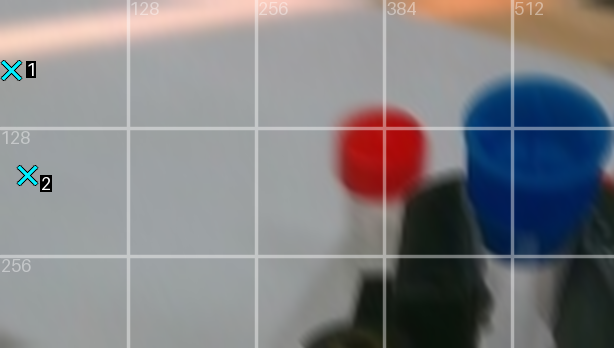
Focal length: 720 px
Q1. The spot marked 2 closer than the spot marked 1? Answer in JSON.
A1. {"estimate": true}

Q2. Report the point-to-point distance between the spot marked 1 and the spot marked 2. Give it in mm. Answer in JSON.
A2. {"estimate_mm": 80}

